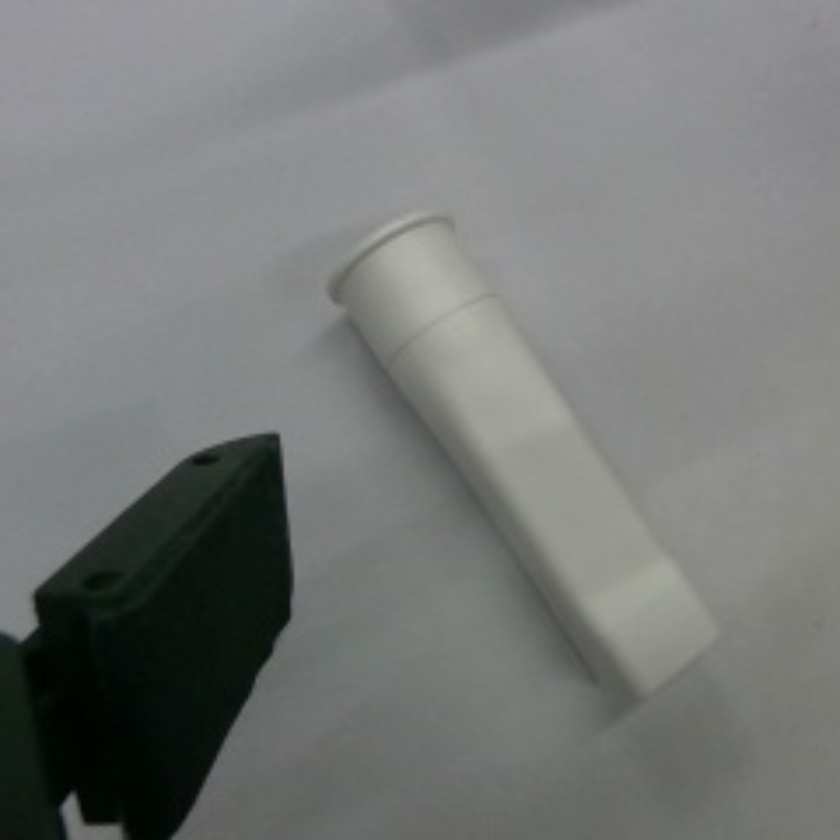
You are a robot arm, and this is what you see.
1. Is the breadth of the white tube-shaped marker @ (519, 456) smaller than 5cm?
yes
2. Please tell me the depth of the white tube-shaped marker @ (519, 456) as seen from the camera. Reply in plain English.
I'd say 12.6cm.
3. From end to end, how long is the white tube-shaped marker @ (519, 456)? Reply in plain English.
It's about 8.8cm long.
